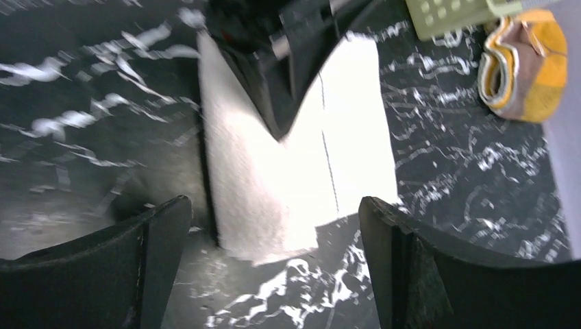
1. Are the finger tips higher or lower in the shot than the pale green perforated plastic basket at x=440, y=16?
Lower
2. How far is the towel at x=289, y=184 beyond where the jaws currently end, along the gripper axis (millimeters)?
53 mm
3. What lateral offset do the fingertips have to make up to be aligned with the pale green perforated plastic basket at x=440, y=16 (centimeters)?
Right by 16.9 cm
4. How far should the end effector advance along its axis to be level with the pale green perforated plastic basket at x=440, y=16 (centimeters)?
23.1 cm
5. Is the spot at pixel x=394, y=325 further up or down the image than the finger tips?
Down
